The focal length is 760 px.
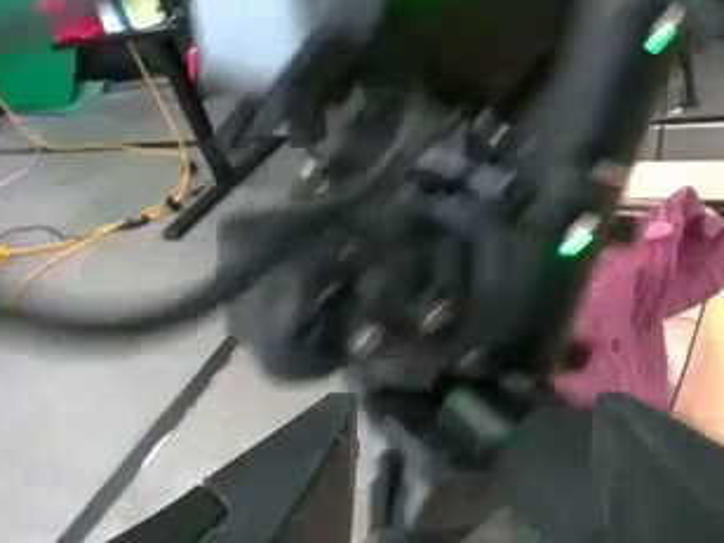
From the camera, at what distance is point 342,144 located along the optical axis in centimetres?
18.0

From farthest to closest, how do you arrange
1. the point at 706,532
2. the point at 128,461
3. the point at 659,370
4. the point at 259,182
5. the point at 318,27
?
1. the point at 259,182
2. the point at 128,461
3. the point at 659,370
4. the point at 318,27
5. the point at 706,532

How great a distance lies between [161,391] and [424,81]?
226.3 cm

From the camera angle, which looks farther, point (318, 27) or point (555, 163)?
point (555, 163)

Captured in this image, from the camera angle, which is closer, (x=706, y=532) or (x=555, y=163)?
(x=706, y=532)

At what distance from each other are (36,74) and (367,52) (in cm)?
549.4

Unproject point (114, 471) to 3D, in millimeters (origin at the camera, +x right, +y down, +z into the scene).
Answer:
(-664, 539, 2074)

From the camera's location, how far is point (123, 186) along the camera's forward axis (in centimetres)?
380.8

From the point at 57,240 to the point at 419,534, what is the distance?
11.510 ft

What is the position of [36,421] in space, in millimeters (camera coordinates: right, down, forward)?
(-989, 461, 2367)

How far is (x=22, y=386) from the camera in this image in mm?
2559

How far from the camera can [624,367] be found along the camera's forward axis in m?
0.438

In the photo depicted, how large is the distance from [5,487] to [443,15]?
232.1 centimetres

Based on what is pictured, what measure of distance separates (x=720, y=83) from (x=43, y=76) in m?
4.152

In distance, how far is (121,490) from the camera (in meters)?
2.003

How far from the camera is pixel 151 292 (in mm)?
2864

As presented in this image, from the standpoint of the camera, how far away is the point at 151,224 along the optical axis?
11.104ft

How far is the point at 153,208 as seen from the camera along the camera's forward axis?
348.6cm

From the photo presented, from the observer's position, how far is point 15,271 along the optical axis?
3.335m

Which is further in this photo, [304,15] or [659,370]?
[659,370]

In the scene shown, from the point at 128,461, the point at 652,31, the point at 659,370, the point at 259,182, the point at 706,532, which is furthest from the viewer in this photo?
the point at 259,182

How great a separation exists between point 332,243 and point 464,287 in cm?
3.5

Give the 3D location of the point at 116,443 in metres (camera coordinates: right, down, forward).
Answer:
(-0.689, 0.485, 2.177)
